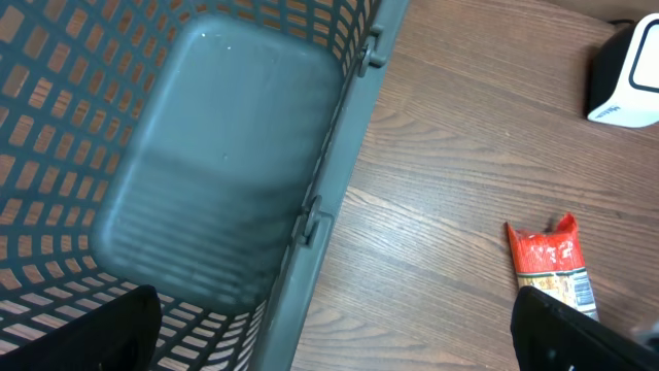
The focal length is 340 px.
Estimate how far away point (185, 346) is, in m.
0.295
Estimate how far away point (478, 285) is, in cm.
44.1
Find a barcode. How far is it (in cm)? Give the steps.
Location: (582, 282)
Endpoints: (581, 274), (586, 304)
Apparent size = sqrt((586 - 581)^2 + (304 - 274)^2) = 30 px
Real size: about 4.0 cm
Distance = focal length * real size / apparent size = 340 * 4.0 / 30 = 45.3 cm
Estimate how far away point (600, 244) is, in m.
0.456
